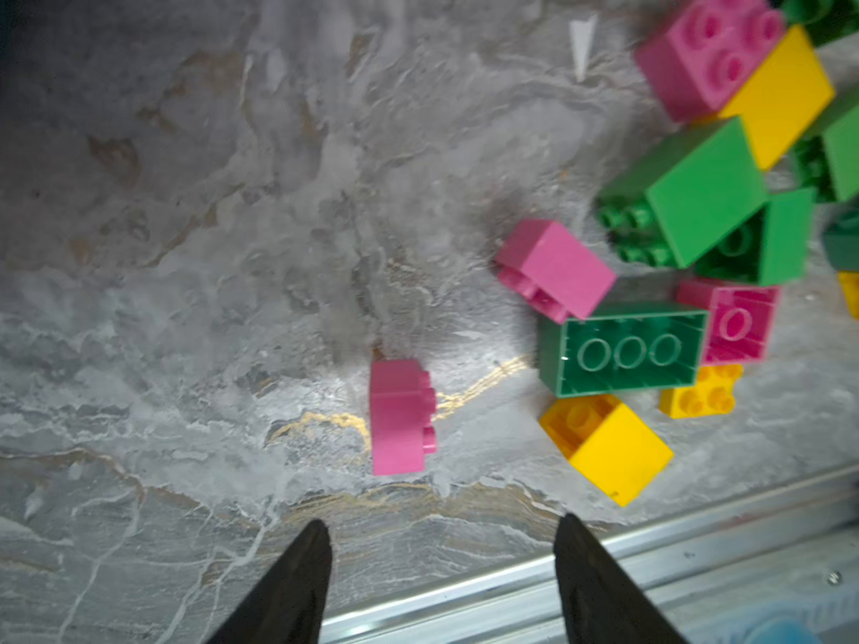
Suppose the pink brick located at x=403, y=399 was accidentally set down in the green lego located at x=693, y=186's spot. To return it, should it go right or left in this view?
(a) left (b) right
a
If motion from the green lego located at x=693, y=186's position to the pink brick located at x=403, y=399's position continued one more equal step, would it end up to the left or right of the pink brick located at x=403, y=399?
(a) right (b) left
b
